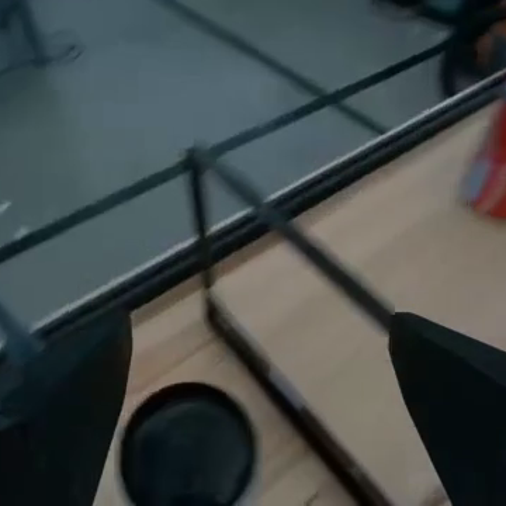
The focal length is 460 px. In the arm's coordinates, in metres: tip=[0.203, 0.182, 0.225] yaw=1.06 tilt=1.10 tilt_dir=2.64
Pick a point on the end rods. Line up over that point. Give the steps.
End rods: pixel (197, 211)
Spot straight below the gripper: below the image
Offset right in the image ≈ -0.032 m
Offset up in the image ≈ 0.154 m
Image right, in the arm's axes = (cos(yaw), sin(yaw)) = (cos(1.06), sin(1.06)) = (0.489, 0.872)
Image up, in the arm's axes = (-sin(yaw), cos(yaw)) = (-0.872, 0.489)
Move = offset right * image right + offset up * image up = -0.032 * (0.489, 0.872) + 0.154 * (-0.872, 0.489) = (-0.150, 0.047) m
Target = tip + move = (0.203, 0.182) + (-0.150, 0.047) = (0.053, 0.229) m
Length of the move = sqrt((-0.150)^2 + 0.047^2) = 0.157 m
Lined up before moving (within 0.02 m)? 0.157 >= 0.02, so no
